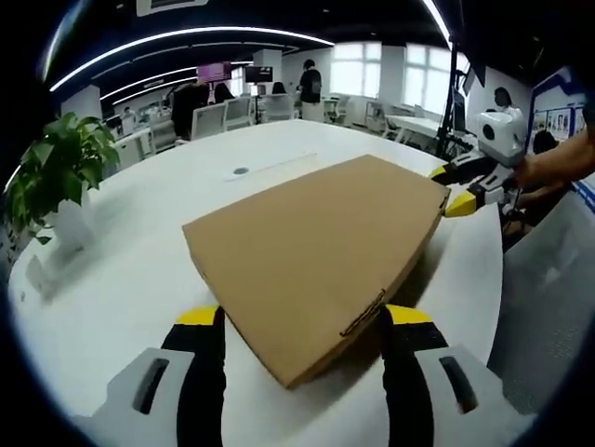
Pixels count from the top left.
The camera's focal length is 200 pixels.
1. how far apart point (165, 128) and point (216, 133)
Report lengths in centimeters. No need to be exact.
114 cm
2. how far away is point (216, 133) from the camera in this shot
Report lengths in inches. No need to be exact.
73 in
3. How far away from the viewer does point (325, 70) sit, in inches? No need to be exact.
180 in
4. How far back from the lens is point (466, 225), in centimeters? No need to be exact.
31 cm
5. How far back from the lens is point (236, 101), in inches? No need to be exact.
85 in
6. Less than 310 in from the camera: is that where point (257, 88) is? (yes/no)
Yes
